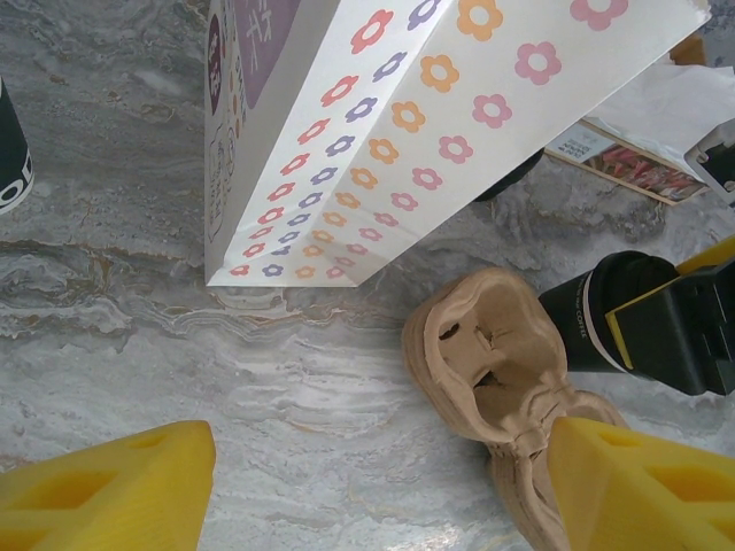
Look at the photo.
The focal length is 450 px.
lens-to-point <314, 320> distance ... 332 millimetres
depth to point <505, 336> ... 348 millimetres
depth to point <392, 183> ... 212 millimetres
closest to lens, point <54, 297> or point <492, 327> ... point <54, 297>
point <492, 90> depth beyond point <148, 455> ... 78 millimetres
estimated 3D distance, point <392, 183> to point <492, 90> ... 70 millimetres
